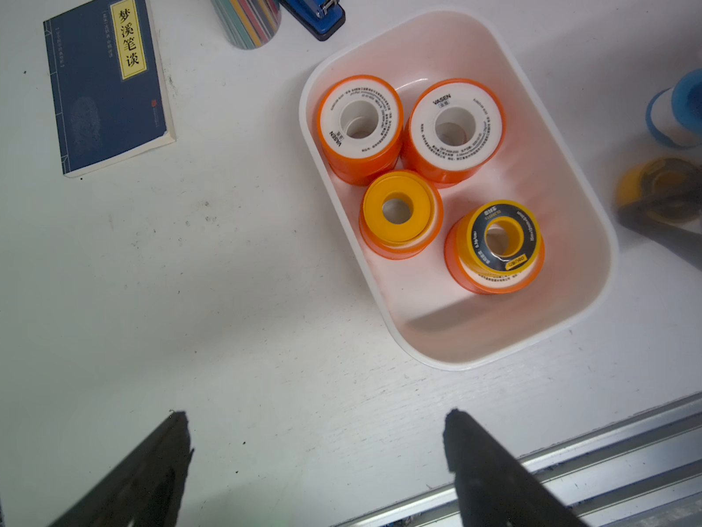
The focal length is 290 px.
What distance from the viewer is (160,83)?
297 mm

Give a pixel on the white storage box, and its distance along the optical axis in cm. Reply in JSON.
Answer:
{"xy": [478, 328], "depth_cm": 26.0}

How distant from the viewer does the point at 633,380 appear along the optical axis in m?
0.264

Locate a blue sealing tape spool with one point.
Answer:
(698, 104)

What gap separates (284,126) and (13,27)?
0.369 m

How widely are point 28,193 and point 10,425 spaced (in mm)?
231

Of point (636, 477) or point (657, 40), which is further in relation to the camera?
point (657, 40)

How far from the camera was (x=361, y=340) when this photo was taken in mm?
273

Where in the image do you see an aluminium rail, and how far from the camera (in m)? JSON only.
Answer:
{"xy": [639, 438], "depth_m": 0.260}

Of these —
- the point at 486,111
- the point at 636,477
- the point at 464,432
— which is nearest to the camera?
the point at 464,432

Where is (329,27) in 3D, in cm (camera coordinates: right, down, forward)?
(-2.3, -22.4, 29.5)

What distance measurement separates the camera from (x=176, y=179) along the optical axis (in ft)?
0.967

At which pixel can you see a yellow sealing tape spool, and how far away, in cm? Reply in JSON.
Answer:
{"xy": [656, 187], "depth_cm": 26.0}

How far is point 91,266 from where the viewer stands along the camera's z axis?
288 mm

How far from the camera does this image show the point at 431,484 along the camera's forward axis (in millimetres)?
260

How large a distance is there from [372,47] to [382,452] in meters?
0.322

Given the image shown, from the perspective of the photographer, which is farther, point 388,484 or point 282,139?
point 282,139

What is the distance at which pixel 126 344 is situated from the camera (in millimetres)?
279

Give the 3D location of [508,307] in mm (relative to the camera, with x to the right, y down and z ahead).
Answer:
(133, 35, 265)

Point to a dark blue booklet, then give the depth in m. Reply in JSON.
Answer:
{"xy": [105, 86], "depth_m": 0.302}

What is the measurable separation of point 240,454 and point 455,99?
341mm

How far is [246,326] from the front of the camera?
0.910ft
